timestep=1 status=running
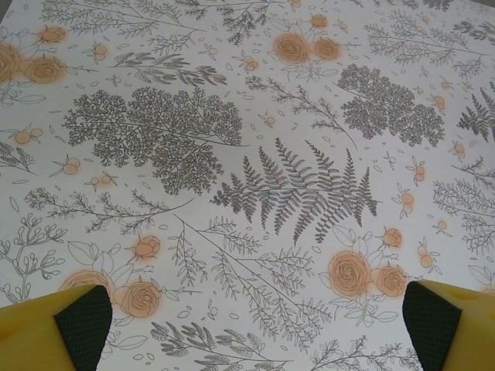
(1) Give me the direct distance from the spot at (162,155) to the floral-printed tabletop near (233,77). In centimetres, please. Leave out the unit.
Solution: 10.8
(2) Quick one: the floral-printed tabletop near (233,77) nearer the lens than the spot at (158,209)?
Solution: No
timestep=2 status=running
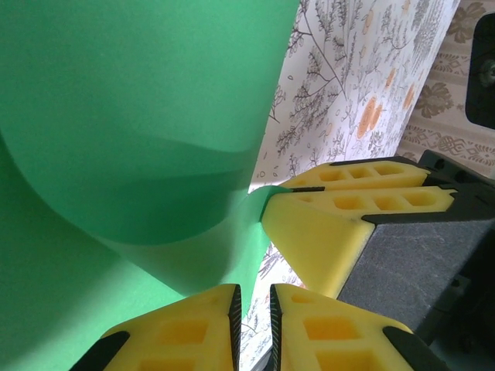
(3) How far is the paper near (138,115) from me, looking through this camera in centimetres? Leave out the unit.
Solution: 7.2
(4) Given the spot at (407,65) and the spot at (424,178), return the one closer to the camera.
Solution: spot at (424,178)
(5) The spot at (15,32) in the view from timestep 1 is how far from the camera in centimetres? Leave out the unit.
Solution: 27.7
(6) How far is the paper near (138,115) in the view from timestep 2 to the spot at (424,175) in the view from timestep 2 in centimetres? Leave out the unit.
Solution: 10.6
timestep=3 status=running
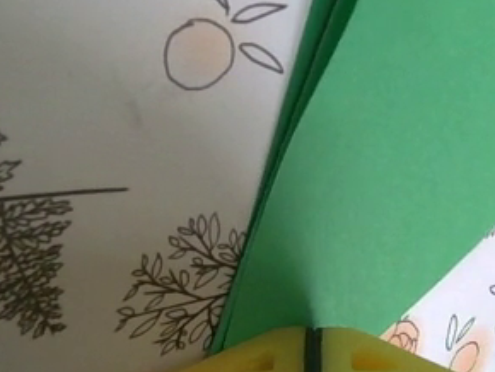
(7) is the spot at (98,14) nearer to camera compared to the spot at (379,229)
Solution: Yes
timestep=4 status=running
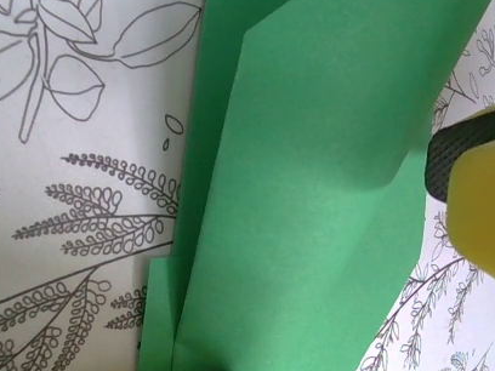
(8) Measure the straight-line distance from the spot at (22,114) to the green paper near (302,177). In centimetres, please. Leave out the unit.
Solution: 4.7
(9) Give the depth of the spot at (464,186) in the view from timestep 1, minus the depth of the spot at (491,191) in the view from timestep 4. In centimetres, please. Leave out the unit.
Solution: 24.7
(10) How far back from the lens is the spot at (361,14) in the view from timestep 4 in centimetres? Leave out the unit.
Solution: 8.1
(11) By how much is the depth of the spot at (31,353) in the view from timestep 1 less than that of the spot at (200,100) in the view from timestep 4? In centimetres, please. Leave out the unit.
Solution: 2.5
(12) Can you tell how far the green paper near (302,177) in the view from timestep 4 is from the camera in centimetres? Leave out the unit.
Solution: 8.5
